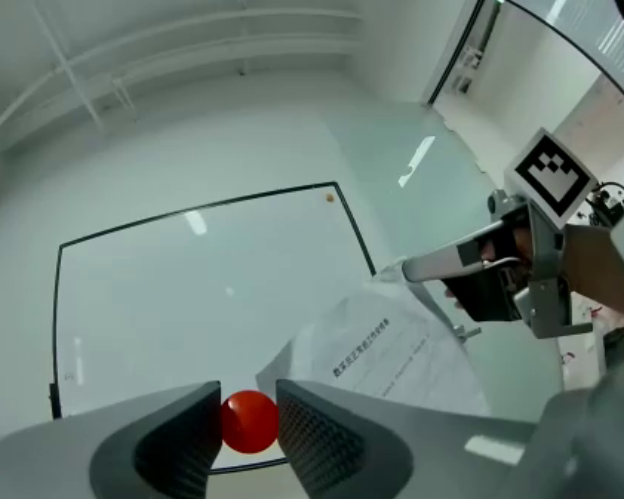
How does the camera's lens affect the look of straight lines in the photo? The wide-angle lens makes straight lines look curved, especially near the edges.
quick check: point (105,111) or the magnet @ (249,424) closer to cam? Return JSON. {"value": "magnet @ (249,424)"}
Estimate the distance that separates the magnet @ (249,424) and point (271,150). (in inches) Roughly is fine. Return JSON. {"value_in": 61}
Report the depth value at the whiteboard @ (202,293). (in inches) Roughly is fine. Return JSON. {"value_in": 25}
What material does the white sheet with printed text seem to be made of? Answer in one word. Paper
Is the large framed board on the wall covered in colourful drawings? No, it's mostly blank.
